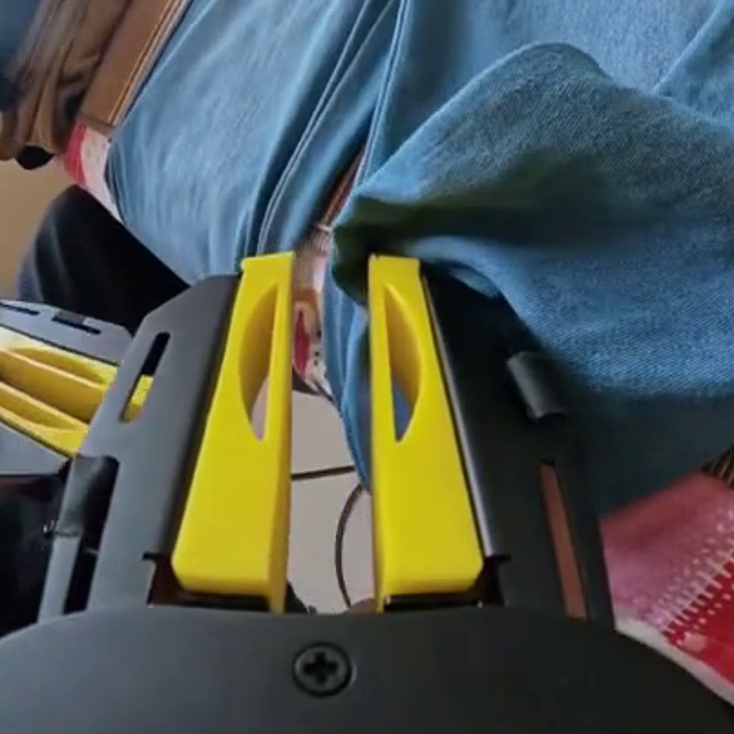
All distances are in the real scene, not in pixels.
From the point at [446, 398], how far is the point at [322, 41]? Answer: 20.7 centimeters
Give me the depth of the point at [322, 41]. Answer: 21.2 centimeters
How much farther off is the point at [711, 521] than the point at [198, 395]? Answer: 4.0 centimeters
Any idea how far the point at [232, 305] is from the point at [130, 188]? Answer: 30.7 centimeters
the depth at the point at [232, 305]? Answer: 9.8 centimeters
